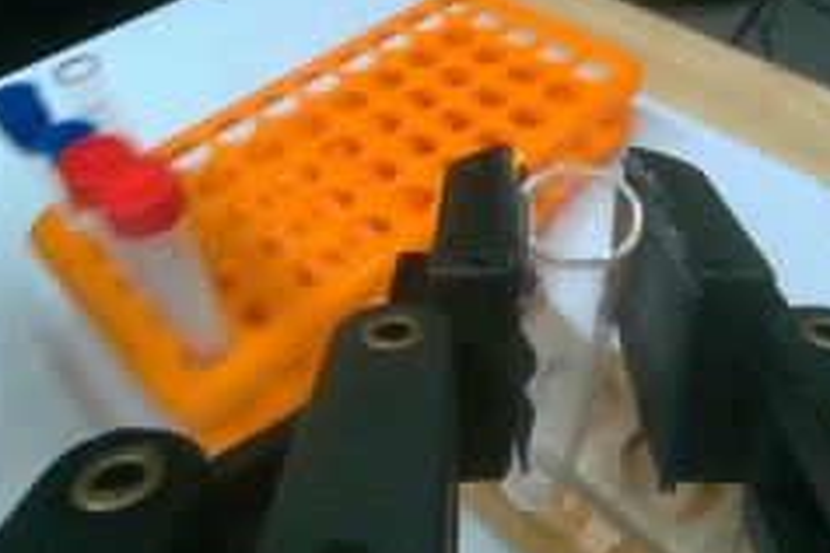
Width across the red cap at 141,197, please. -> about 1.7 centimetres
